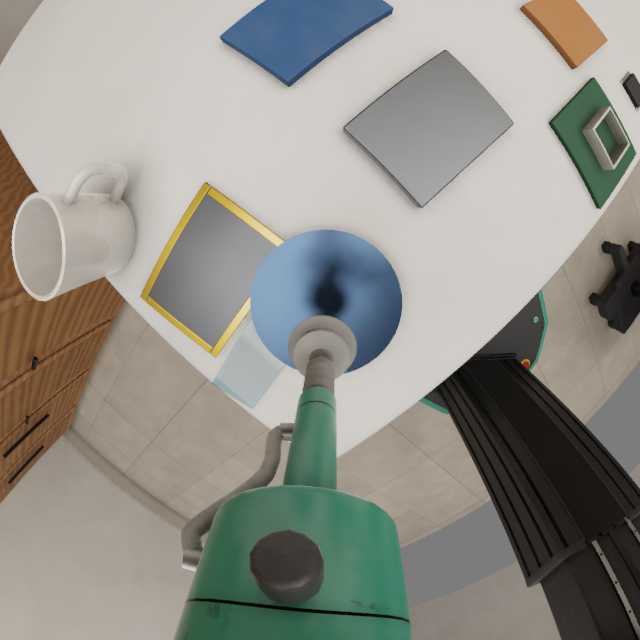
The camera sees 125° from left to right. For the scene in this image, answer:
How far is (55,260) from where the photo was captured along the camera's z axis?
194 mm

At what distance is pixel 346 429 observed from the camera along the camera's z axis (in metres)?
0.296

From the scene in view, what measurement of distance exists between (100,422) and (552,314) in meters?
2.459

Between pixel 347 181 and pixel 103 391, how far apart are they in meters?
1.652

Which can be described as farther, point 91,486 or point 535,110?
point 91,486

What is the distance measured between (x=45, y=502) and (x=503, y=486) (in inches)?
84.05

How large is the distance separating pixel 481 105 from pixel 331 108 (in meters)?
0.129

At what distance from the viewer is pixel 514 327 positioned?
0.783 m

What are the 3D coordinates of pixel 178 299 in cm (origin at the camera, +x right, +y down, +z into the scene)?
(-13.2, -1.9, 25.1)

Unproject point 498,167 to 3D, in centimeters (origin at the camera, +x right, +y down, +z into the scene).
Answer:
(15.9, -13.6, 20.2)

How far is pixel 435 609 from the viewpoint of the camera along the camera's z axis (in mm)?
2059

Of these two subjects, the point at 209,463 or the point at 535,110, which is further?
the point at 209,463

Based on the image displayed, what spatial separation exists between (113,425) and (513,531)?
184.9 centimetres

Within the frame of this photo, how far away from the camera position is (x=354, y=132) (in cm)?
19.1

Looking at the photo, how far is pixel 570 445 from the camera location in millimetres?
411

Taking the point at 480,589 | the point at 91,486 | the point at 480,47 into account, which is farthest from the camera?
the point at 480,589

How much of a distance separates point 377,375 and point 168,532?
2113 millimetres

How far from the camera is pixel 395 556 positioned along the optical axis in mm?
49

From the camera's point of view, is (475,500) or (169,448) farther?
(475,500)

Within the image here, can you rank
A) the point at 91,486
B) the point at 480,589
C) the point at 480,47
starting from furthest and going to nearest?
the point at 480,589 → the point at 91,486 → the point at 480,47

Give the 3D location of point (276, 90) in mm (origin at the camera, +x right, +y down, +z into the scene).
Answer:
(-36, -191, 189)

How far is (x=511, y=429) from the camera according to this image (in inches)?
19.59

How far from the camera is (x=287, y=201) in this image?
0.223 meters
